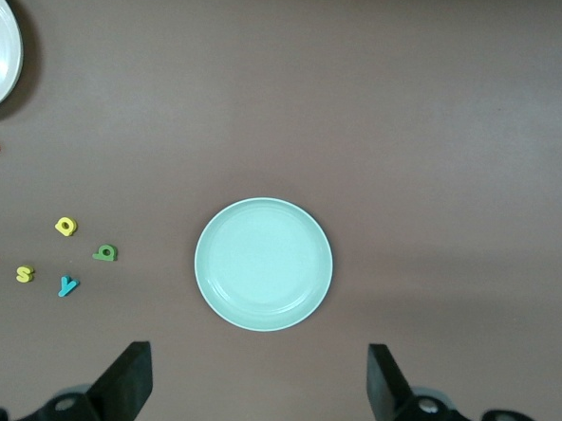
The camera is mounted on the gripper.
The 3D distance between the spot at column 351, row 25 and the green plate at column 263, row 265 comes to 362 mm.
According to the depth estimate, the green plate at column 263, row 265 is 549 mm from the camera.
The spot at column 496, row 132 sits 518 mm from the camera.
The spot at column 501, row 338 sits 555 mm from the camera.
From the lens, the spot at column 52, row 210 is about 554 mm away.
